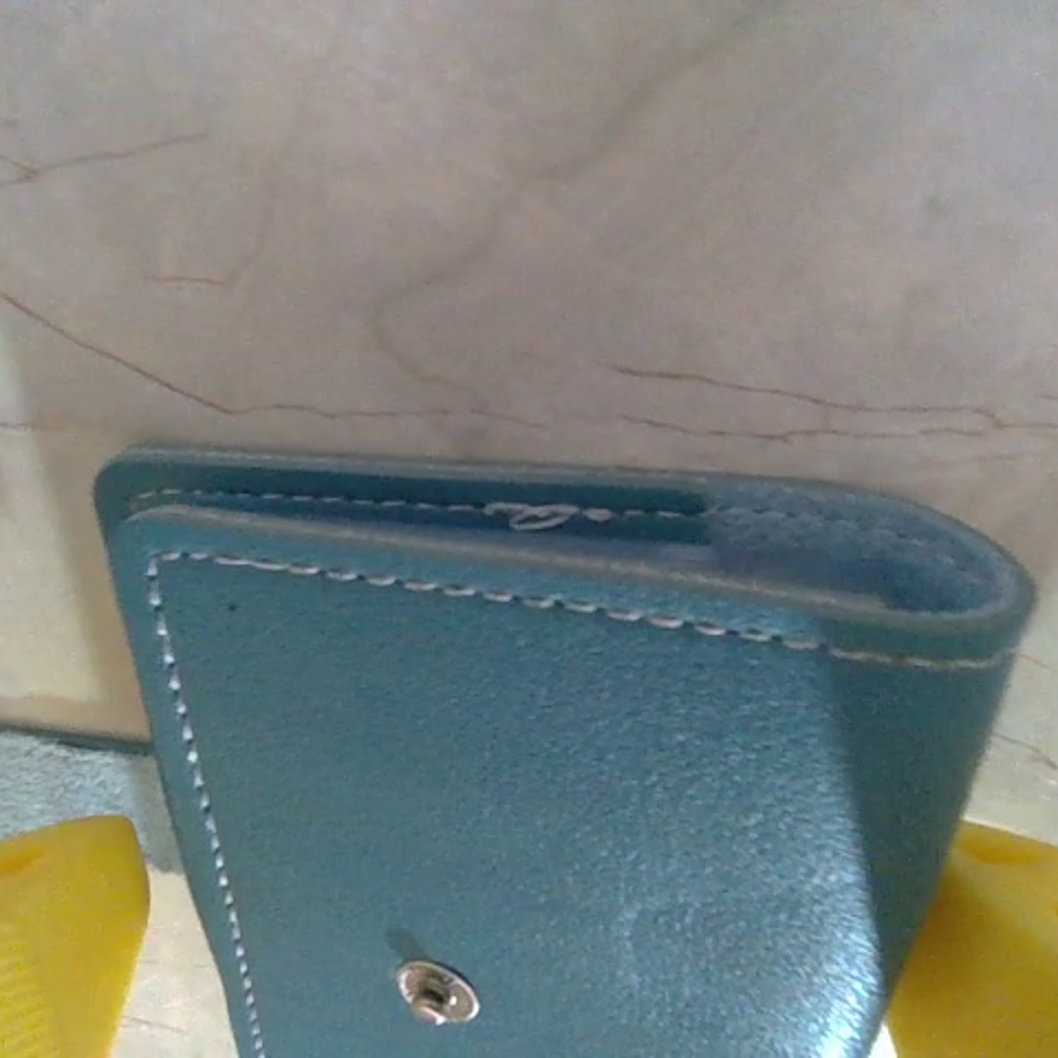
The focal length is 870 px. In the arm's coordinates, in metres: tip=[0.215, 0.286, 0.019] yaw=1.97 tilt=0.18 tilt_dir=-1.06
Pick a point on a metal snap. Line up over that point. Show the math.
Metal snap: pixel (428, 995)
Going straight down, the gripper lands at: (495, 858)
Gap right in the image ≈ -0.006 m
Gap up in the image ≈ -0.011 m
Image right, in the arm's axes = (cos(yaw), sin(yaw)) = (cos(1.97), sin(1.97)) = (-0.389, 0.921)
Image up, in the arm's axes = (-sin(yaw), cos(yaw)) = (-0.921, -0.389)
Move = gap right × image right + gap up × image up = -0.006 × (-0.389, 0.921) + (-0.011) × (-0.921, -0.389) = (0.012, -0.001) m
Target = tip + move = (0.215, 0.286) + (0.012, -0.001) = (0.227, 0.285) m
Length of the move = √(0.012² + (-0.001)²) = 0.012 m
Lined up to begin with (within 0.02 m)? 0.012 < 0.02, so yes
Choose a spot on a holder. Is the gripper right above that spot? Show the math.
Holder: pixel (536, 772)
Going straight down, the gripper lands at: (495, 858)
Gap right in the image ≈ 0.006 m
Gap up in the image ≈ 0.024 m
Image right, in the arm's axes = (cos(yaw), sin(yaw)) = (cos(1.97), sin(1.97)) = (-0.389, 0.921)
Image up, in the arm's axes = (-sin(yaw), cos(yaw)) = (-0.921, -0.389)
Move = gap right × image right + gap up × image up = 0.006 × (-0.389, 0.921) + 0.024 × (-0.921, -0.389) = (-0.024, -0.004) m
Target = tip + move = (0.215, 0.286) + (-0.024, -0.004) = (0.191, 0.282) m
Length of the move = √((-0.024)² + (-0.004)²) = 0.024 m
Lined up (within 0.02 m)? 0.024 ≥ 0.02, so no
